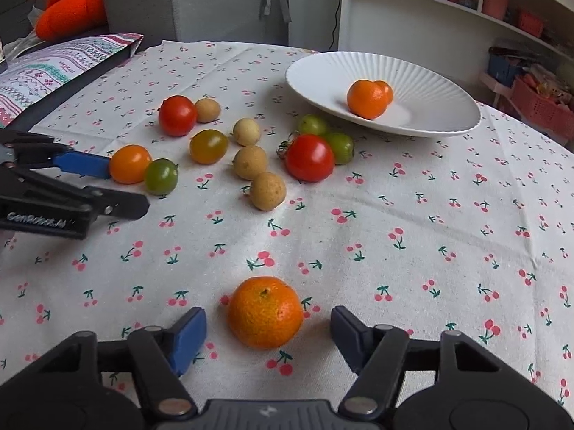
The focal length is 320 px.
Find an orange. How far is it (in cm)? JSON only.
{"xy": [263, 312], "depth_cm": 14.3}
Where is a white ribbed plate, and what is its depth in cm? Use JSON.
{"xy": [428, 105], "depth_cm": 30.0}
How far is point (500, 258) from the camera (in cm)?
18.4
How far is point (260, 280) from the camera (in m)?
0.155
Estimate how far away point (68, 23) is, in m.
0.501
